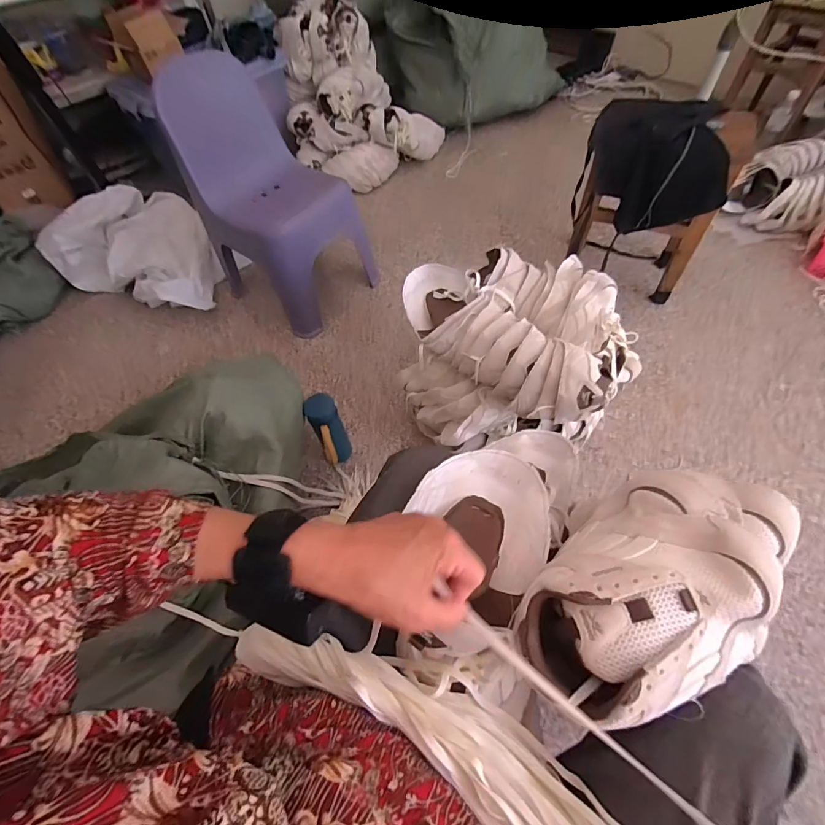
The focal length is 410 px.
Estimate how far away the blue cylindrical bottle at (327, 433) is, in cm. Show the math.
Edge pixels: (312, 394), (344, 463)
Physical size ~ 16.8 cm
Apparent size = sqrt((344 - 312)**2 + (463 - 394)**2) = 76 px
Depth = focal length * physical size / apparent size = 410 * 16.8 / 76 = 90.6 cm
